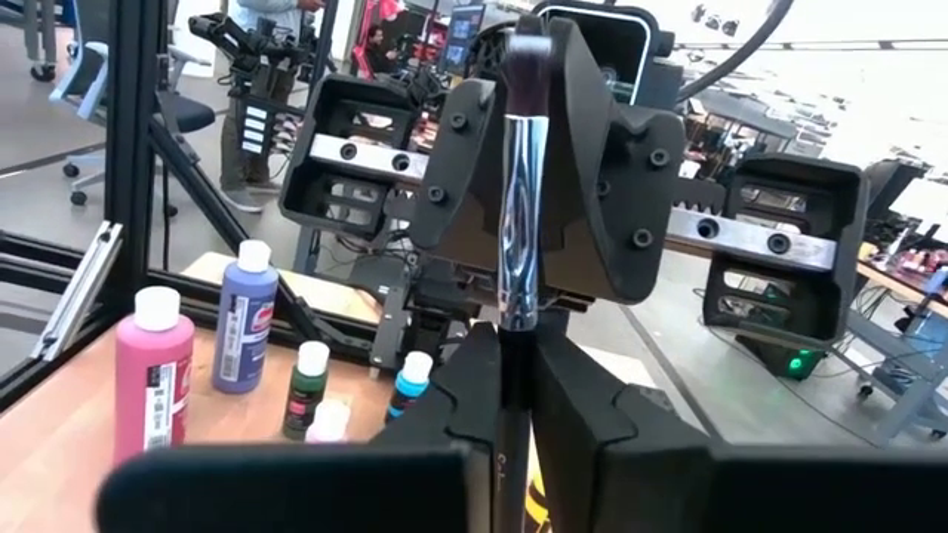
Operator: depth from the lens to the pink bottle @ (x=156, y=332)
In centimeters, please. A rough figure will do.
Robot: 35 centimeters
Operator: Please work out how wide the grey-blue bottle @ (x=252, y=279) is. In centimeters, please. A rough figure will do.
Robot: 5 centimeters
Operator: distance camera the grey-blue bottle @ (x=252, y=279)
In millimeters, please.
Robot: 456 millimeters
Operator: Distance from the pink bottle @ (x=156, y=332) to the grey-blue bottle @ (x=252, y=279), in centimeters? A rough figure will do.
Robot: 12 centimeters
